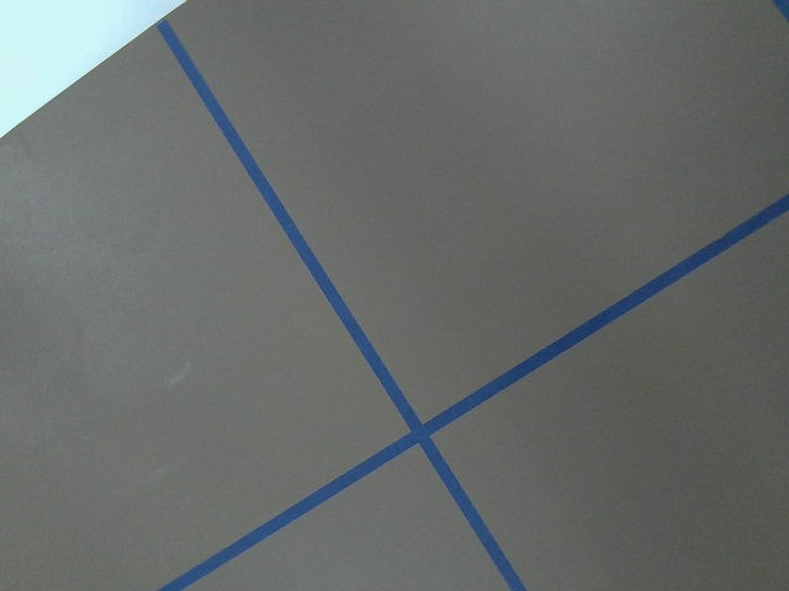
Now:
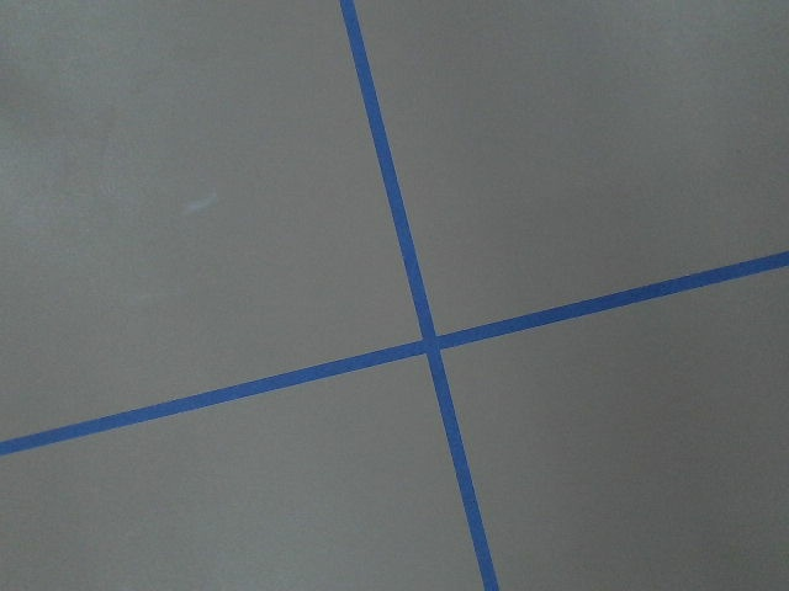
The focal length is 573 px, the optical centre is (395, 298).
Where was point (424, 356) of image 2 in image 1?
[417, 446]
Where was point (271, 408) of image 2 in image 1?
[299, 536]
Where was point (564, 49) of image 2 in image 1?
[446, 130]
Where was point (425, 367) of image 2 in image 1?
[422, 456]
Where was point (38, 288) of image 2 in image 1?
[67, 494]
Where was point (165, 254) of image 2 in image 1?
[164, 429]
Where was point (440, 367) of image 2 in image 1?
[435, 451]
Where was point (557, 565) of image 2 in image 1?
out of view
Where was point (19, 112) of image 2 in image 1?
[3, 347]
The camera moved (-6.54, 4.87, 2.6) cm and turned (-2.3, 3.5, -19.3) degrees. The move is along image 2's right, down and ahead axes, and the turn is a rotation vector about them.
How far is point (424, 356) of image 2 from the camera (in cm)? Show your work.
Match in image 1: (417, 446)
Lens distortion: small
Without the rotation = (417, 446) rotated by (2.3, -3.5, 19.3) degrees = (337, 416)
Disparity in x = 337 - 424 = -87 px
Pixels from centre = 337 - 395 = -58 px
Depth = (focal length * move right - pixels from centre * move ahead) / disparity = (573 * (-6.54) - (-58) * 2.6) / (-87) = (-3747.42 - (-150.8)) / (-87) = -3596.62 / (-87) = 41.3 cm
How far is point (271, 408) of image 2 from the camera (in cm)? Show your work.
Match in image 1: (299, 536)
Lens distortion: small
Without the rotation = (299, 536) rotated by (2.3, -3.5, 19.3) degrees = (195, 463)
Disparity in x = 195 - 271 = -76 px
Pixels from centre = 195 - 395 = -200 px
Depth = (focal length * move right - pixels from centre * move ahead) / disparity = (573 * (-6.54) - (-200) * 2.6) / (-76) = (-3747.42 - (-520)) / (-76) = -3227.42 / (-76) = 42.5 cm
